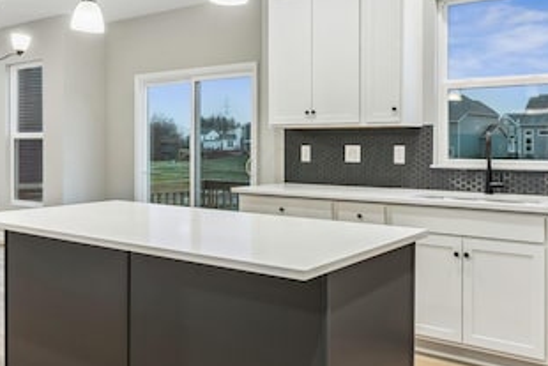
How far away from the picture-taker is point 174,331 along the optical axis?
2.04 meters

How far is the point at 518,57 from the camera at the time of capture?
11.3 ft

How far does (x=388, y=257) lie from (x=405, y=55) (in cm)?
199

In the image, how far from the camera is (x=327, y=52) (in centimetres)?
391

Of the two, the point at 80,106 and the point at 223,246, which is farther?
the point at 80,106

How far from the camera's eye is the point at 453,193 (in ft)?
11.8

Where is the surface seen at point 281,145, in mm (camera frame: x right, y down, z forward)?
(78, -312, 4679)

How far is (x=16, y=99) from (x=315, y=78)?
15.9ft

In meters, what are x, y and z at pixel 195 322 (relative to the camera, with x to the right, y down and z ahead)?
(-0.26, 0.48, 1.98)

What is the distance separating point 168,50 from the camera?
6.12m

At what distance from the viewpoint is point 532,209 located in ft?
9.16

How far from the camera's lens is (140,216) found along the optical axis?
265 centimetres

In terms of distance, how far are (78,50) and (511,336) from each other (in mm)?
5570

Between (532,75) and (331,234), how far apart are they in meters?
2.11

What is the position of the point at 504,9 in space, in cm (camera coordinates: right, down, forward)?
(149, -112, 349)

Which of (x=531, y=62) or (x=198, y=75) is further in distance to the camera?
(x=198, y=75)

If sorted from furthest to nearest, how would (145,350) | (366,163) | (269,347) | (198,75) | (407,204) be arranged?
(198,75) > (366,163) > (407,204) > (145,350) > (269,347)

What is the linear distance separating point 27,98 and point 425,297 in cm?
582

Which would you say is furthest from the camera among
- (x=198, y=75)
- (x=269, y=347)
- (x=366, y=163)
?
(x=198, y=75)

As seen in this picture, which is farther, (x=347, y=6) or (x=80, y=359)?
(x=347, y=6)

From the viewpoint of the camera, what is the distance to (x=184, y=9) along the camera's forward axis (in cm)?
596

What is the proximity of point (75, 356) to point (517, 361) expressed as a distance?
2.24m

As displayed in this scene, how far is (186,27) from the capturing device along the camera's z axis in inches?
234
